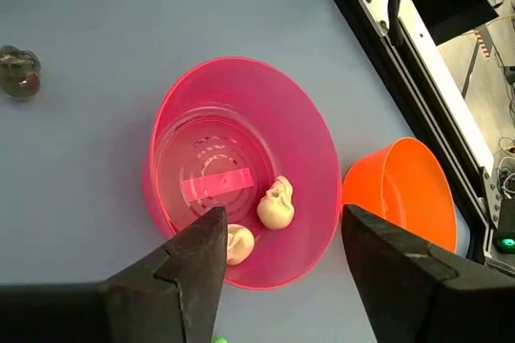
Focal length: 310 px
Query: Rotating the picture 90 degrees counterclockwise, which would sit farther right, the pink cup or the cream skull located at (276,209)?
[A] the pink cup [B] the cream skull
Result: [B] the cream skull
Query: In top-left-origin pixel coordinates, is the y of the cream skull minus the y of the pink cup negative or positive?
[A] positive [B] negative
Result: [A] positive
